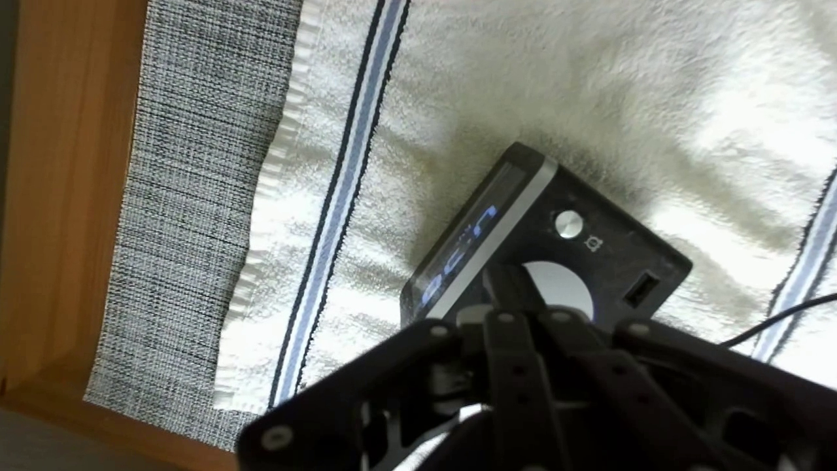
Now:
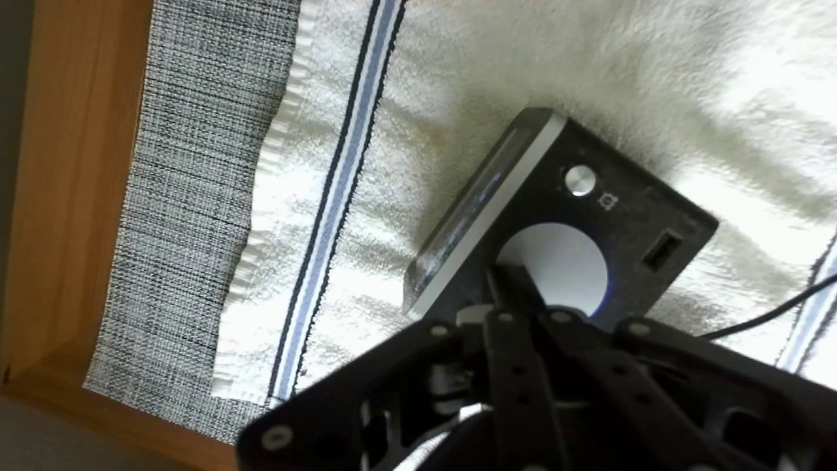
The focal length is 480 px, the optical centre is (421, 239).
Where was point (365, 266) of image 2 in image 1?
[363, 287]
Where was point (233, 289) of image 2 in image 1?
[232, 307]
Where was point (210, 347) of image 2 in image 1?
[211, 360]
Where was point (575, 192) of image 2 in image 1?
[564, 234]
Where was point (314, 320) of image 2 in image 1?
[312, 337]
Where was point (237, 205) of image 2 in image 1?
[234, 225]
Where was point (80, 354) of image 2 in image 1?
[79, 367]
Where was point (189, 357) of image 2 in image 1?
[190, 370]
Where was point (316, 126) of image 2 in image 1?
[314, 152]
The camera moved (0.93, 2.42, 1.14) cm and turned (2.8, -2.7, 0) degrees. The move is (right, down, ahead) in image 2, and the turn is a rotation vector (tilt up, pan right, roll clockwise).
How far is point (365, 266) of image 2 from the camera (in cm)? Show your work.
Same point in image 1: (363, 287)
Lens distortion: small
Corrected for the turn = (363, 287) rotated by (-2.8, 2.7, 0) degrees = (386, 311)
Disparity in y = 311 - 266 = 45 px
Pixels from centre = 311 - 239 = 72 px
Depth = (focal length · move down - pixels from centre · move ahead) / disparity = (480 · 2.42 - 72 · 1.14) / 45 = (1161.6 - 82.08) / 45 = 1079.52 / 45 = 24.0 cm
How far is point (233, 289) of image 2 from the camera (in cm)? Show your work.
Same point in image 1: (232, 307)
Lens distortion: small
Corrected for the turn = (232, 307) rotated by (-2.8, 2.7, 0) degrees = (256, 330)
Disparity in y = 330 - 289 = 41 px
Pixels from centre = 330 - 239 = 91 px
Depth = (focal length · move down - pixels from centre · move ahead) / disparity = (480 · 2.42 - 91 · 1.14) / 41 = (1161.6 - 103.74) / 41 = 1057.86 / 41 = 25.8 cm
